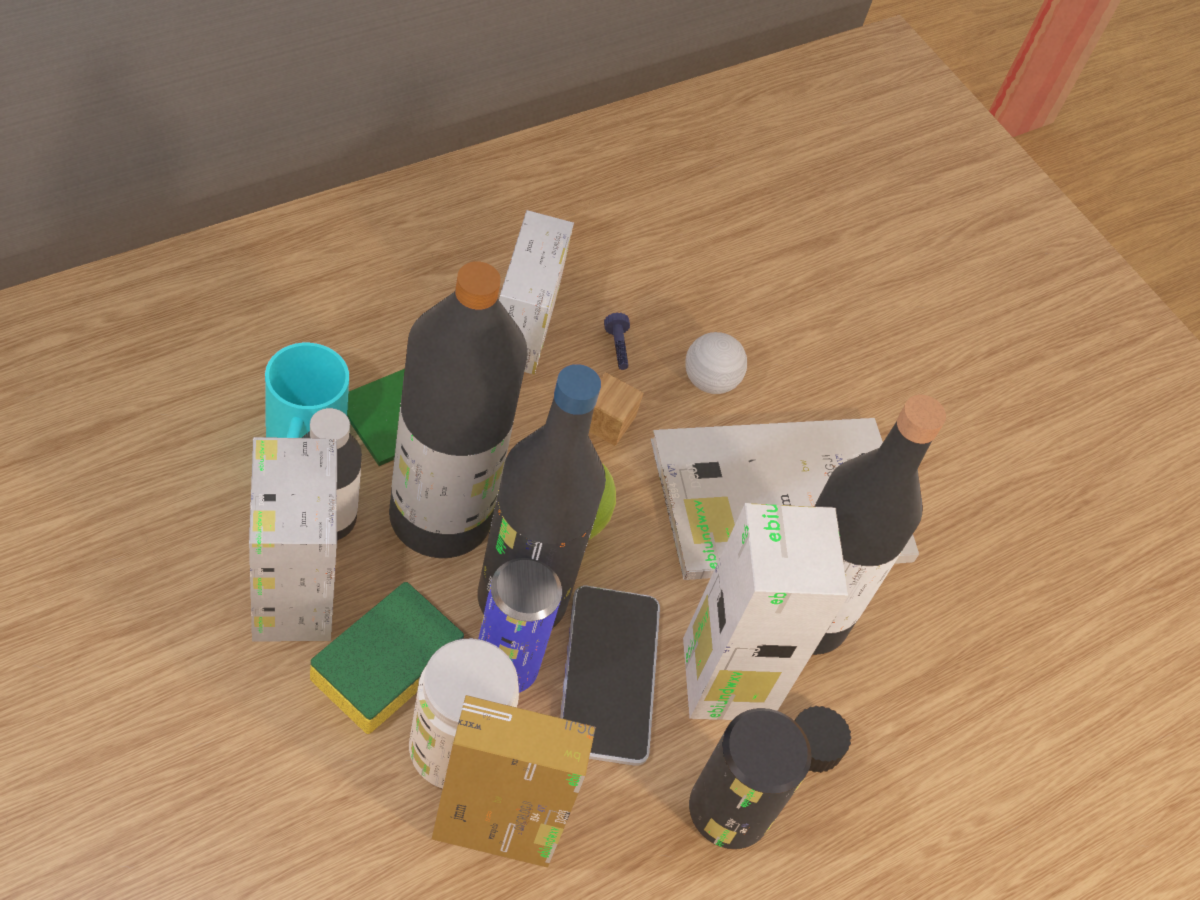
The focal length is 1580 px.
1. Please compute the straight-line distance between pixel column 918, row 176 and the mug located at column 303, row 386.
2 feet
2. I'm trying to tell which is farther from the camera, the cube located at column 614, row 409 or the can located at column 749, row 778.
The cube
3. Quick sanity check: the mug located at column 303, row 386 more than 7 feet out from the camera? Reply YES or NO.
NO
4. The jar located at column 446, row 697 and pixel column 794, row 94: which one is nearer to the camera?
The jar located at column 446, row 697
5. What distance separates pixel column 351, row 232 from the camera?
5 feet
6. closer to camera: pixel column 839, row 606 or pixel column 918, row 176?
Pixel column 839, row 606
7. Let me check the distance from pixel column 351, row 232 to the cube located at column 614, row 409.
1 foot
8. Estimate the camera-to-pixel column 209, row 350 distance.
5 feet
